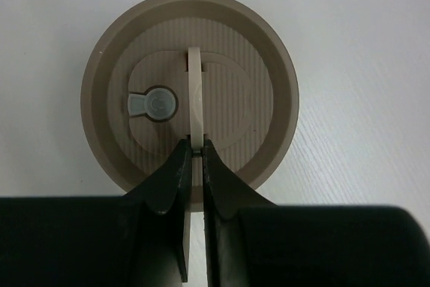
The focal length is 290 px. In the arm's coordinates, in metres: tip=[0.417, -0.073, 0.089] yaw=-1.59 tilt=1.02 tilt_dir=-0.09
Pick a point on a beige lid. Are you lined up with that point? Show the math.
Beige lid: pixel (249, 79)
Going straight down, the gripper lands at: (186, 149)
Offset right in the picture ≈ 0.031 m
Offset up in the picture ≈ 0.037 m
Picture right, in the arm's axes = (cos(yaw), sin(yaw)) = (cos(-1.59), sin(-1.59)) = (-0.019, -1.000)
Picture up, in the arm's axes = (-sin(yaw), cos(yaw)) = (1.000, -0.019)
Move = offset right × picture right + offset up × picture up = 0.031 × (-0.019, -1.000) + 0.037 × (1.000, -0.019) = (0.036, -0.032) m
Goal = tip + move = (0.417, -0.073) + (0.036, -0.032) = (0.453, -0.105) m
Length of the move = √(0.036² + (-0.032)²) = 0.048 m
Lined up (within 0.02 m)? 0.048 ≥ 0.02, so no
